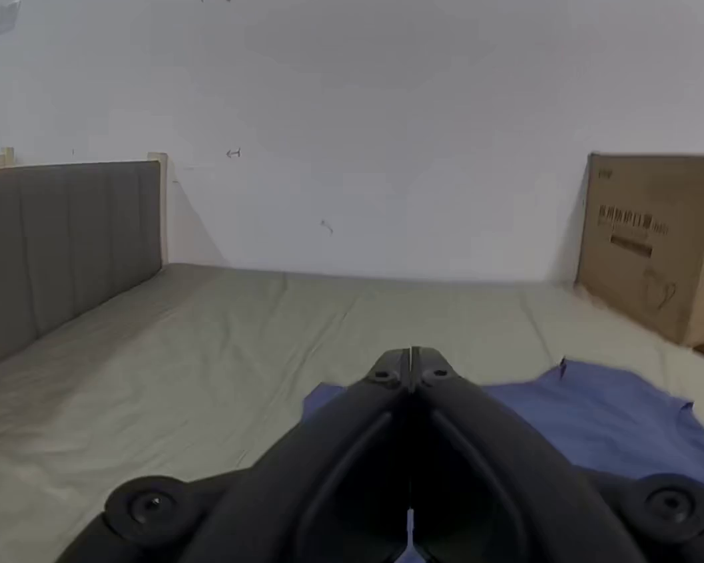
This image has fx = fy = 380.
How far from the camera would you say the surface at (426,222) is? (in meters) About 1.220 m
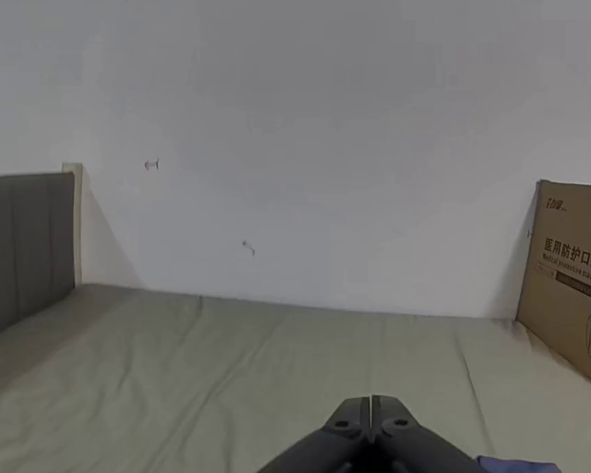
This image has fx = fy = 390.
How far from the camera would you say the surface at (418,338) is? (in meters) About 0.986 m
